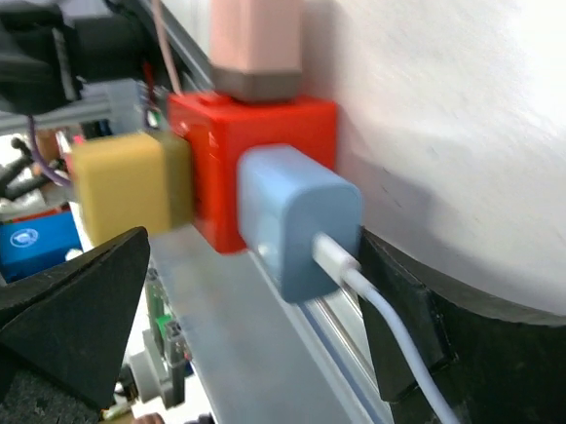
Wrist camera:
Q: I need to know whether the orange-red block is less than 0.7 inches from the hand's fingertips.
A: nope
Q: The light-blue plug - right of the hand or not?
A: yep
